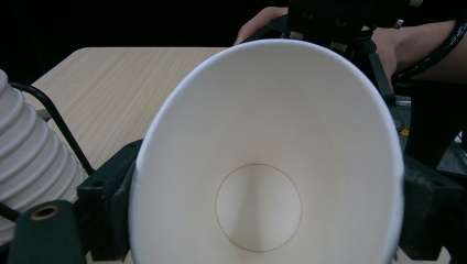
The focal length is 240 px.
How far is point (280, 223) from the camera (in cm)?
12.5
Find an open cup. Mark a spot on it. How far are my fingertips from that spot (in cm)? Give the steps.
Where the fingertips would meet: pixel (253, 148), depth: about 11.4 cm
Open cup: pixel (264, 160), depth: about 12.9 cm
Forward = object depth - fingertip depth = 12.9 - 11.4 = 1.5 cm
Right of the fingertips: about 0.7 cm
Down from the fingertips: about 0.7 cm
Distance = sqrt(forward^2 + right^2 + down^2) = sqrt(1.5^2 + 0.7^2 + 0.7^2) = 1.8 cm
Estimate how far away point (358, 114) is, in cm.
7.5
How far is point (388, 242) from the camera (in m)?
0.061
